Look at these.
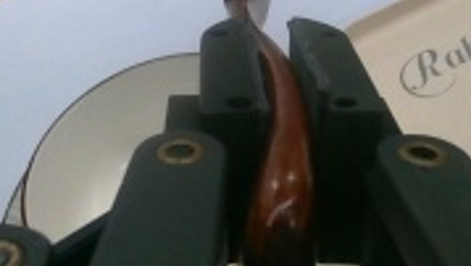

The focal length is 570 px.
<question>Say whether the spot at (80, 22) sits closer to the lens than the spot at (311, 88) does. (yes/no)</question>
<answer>no</answer>
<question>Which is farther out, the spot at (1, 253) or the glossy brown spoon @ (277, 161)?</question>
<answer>the glossy brown spoon @ (277, 161)</answer>
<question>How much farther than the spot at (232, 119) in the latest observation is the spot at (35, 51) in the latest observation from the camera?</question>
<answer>322 mm</answer>
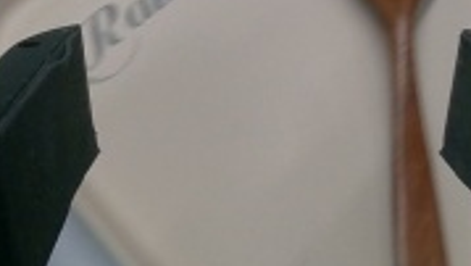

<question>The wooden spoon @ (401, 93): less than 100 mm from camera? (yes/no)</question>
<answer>no</answer>
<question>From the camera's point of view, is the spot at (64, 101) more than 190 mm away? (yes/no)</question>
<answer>no</answer>
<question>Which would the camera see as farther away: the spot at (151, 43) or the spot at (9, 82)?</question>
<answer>the spot at (151, 43)</answer>
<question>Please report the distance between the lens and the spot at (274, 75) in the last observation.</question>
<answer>206 mm</answer>
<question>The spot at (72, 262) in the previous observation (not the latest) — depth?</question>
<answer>72 mm</answer>
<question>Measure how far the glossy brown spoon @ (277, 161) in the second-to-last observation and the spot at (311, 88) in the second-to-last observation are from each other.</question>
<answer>16 mm</answer>
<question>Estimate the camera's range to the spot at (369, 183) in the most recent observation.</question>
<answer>183 mm</answer>
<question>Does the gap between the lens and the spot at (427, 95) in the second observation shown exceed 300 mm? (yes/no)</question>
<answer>no</answer>
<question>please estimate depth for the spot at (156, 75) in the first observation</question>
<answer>260 mm</answer>
